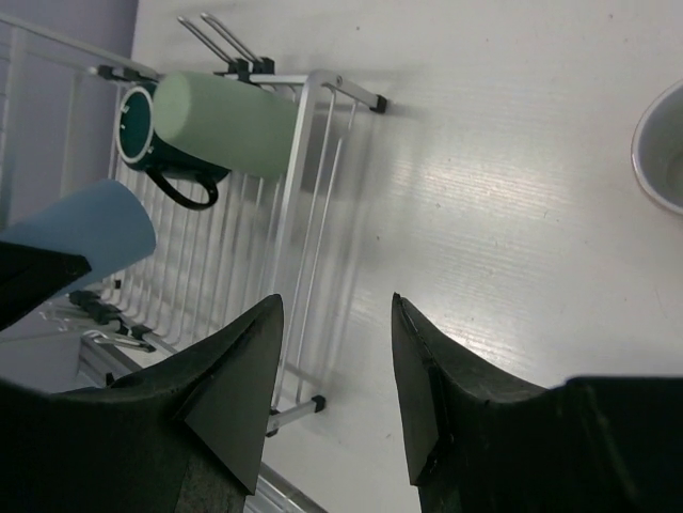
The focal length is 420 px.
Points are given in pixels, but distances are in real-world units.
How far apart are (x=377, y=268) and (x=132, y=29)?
592mm

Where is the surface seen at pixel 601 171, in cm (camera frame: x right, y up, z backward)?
(17.2, 5.6, -28.3)

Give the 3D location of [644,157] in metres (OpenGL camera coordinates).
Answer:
(0.146, 0.048, -0.205)

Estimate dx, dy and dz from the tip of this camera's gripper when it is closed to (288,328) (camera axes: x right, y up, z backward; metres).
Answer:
(-0.060, -0.061, -0.300)

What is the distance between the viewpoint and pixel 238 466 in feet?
0.309

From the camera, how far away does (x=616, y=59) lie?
0.913 feet

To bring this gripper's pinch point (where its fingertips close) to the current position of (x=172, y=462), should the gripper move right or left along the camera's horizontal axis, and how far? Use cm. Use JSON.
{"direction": "left", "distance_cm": 2.1}

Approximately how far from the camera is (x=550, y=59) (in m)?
0.301

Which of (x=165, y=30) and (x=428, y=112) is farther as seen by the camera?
(x=165, y=30)

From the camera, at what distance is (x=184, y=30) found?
558 millimetres

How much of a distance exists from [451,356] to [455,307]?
262 millimetres

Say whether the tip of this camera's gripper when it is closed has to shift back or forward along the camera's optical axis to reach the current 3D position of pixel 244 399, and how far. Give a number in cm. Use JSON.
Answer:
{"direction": "back", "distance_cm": 5.0}

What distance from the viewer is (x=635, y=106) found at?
272mm

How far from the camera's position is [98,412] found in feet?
0.145

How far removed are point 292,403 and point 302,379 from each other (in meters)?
0.031

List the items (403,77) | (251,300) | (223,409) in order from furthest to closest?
(251,300) → (403,77) → (223,409)

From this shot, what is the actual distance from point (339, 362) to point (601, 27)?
34.2 centimetres

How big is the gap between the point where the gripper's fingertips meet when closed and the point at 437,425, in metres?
0.083

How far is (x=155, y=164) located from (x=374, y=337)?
254mm

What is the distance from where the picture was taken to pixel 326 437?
1.380ft

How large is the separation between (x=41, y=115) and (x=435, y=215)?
604 mm

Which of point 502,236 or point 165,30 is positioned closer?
point 502,236

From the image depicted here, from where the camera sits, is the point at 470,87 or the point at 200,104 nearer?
the point at 200,104

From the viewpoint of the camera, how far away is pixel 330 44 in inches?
16.41

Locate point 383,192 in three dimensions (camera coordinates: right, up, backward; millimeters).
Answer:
(31, 56, -382)

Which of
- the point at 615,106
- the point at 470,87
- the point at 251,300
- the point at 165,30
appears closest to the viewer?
the point at 615,106

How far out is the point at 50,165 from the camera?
2.061 feet
